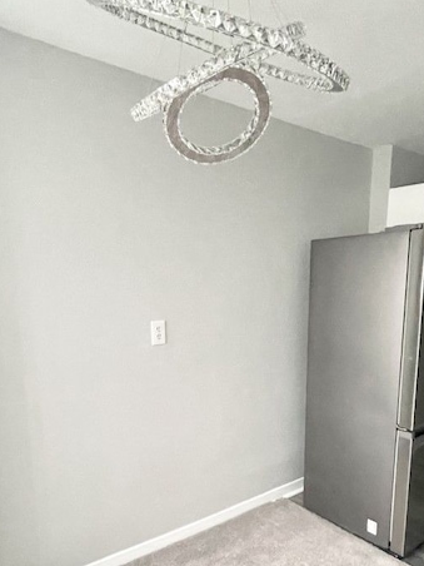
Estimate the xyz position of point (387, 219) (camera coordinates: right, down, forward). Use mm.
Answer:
(1258, -414, 3155)

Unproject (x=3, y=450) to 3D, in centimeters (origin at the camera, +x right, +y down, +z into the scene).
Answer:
(-89, 72, 175)

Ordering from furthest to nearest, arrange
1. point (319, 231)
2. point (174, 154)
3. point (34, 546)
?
point (319, 231)
point (174, 154)
point (34, 546)

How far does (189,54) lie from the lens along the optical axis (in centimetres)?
201

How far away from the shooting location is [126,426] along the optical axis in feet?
6.79

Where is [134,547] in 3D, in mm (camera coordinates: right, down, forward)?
(-417, 1420, 2071)

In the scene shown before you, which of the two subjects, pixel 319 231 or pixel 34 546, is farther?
pixel 319 231

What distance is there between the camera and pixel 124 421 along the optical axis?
2.06 meters

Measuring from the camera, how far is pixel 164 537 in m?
2.18

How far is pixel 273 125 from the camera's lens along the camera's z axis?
105 inches

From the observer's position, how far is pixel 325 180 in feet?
9.70

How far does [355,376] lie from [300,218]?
1064mm

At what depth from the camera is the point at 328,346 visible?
2542 millimetres

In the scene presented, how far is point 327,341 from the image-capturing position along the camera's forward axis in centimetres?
255

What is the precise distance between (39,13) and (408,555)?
2950 millimetres

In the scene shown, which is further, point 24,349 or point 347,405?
point 347,405

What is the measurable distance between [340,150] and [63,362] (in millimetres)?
2263

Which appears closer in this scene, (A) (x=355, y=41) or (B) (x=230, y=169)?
(A) (x=355, y=41)

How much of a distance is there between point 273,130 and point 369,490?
2.13 metres

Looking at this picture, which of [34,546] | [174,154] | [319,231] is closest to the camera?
[34,546]

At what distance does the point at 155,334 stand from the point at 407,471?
1.49 meters

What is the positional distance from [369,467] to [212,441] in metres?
0.91

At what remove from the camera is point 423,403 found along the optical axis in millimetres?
2121
